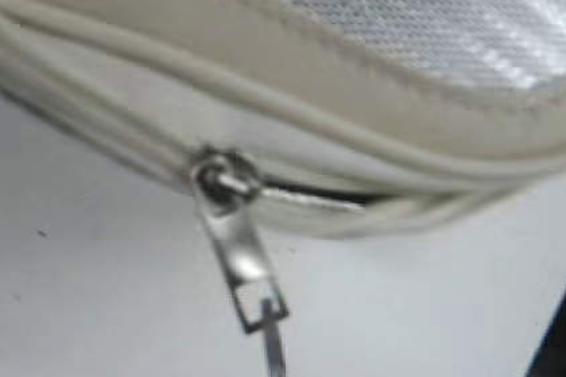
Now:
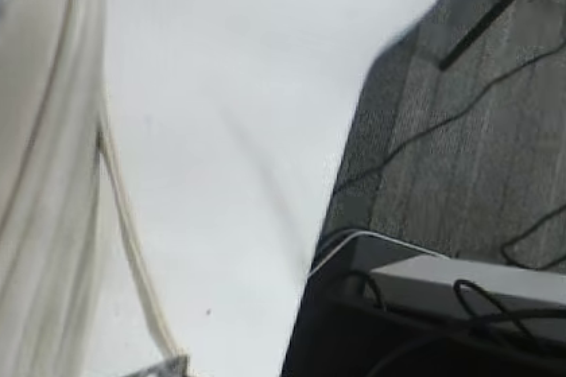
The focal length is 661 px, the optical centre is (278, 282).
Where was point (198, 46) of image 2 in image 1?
out of view
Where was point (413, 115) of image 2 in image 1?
out of view
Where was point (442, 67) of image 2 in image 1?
out of view
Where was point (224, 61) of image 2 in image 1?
out of view
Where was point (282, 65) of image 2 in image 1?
out of view
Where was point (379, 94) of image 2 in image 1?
out of view
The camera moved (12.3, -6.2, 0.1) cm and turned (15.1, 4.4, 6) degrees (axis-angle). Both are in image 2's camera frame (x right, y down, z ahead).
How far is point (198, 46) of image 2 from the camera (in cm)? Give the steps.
Match in image 1: out of view, so can't triangulate
Depth by eye ~ 28.6 cm
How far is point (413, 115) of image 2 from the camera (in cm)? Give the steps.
Match in image 1: out of view, so can't triangulate
Depth by eye ~ 114.9 cm
